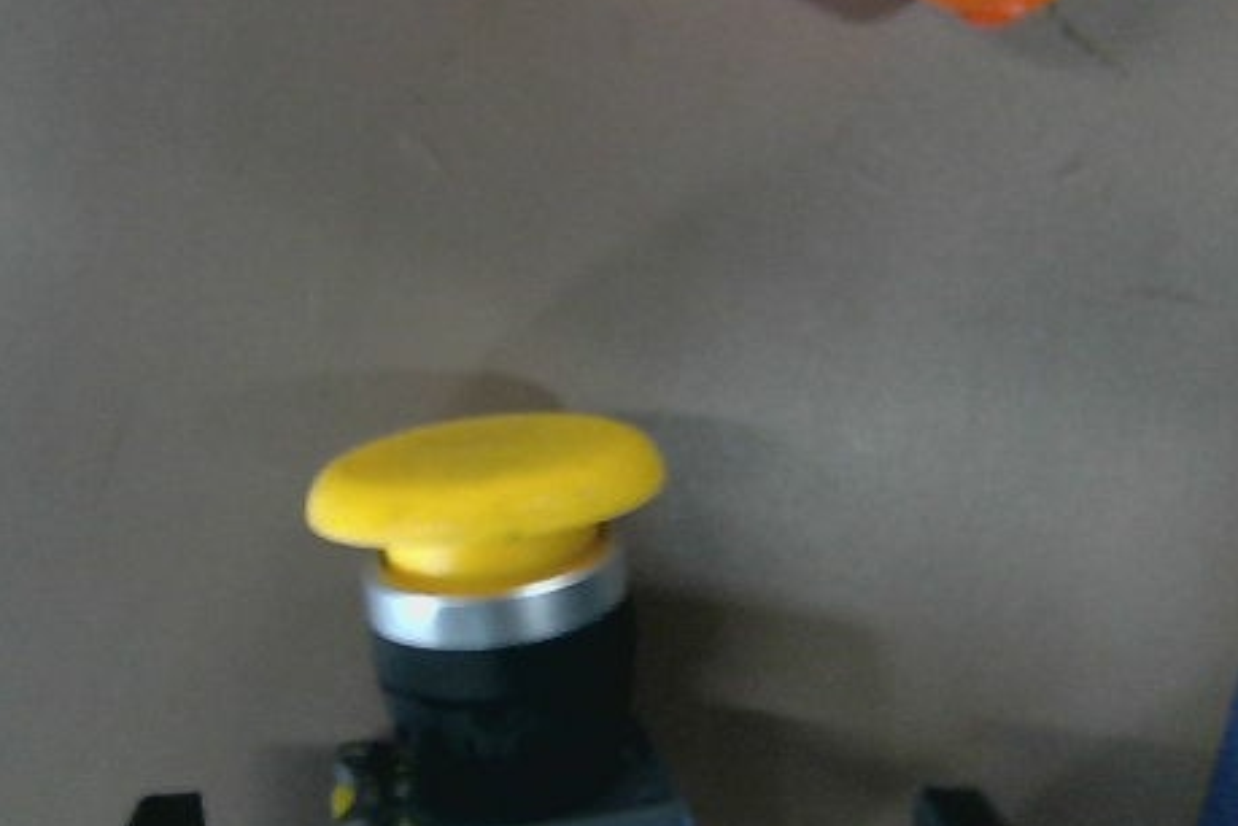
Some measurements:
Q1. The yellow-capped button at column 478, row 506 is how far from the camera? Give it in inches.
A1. 4.9 inches

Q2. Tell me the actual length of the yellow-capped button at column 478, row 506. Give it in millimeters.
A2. 37 millimeters

